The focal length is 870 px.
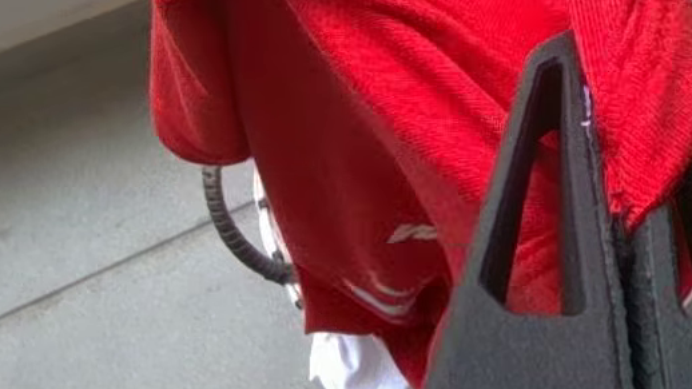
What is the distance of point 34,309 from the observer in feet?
3.164

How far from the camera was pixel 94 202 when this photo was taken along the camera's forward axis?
0.990 m

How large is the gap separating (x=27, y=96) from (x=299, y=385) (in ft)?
1.446

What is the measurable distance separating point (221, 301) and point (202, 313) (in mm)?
21

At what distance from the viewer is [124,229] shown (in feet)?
3.204

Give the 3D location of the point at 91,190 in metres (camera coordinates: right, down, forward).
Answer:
(-0.262, -0.008, 0.995)

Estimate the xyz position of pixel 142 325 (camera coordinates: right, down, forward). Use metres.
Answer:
(-0.199, 0.130, 0.960)

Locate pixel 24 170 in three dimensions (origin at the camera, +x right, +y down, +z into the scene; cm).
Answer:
(-33.4, -3.0, 101.3)

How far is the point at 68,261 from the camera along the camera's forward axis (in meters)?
0.974

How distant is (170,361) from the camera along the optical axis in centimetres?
95.3

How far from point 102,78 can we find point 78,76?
26 millimetres

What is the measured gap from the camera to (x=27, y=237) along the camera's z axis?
988 mm

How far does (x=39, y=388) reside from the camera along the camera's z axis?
953 millimetres

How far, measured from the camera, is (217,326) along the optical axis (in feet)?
3.142

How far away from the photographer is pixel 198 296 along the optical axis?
3.159 ft
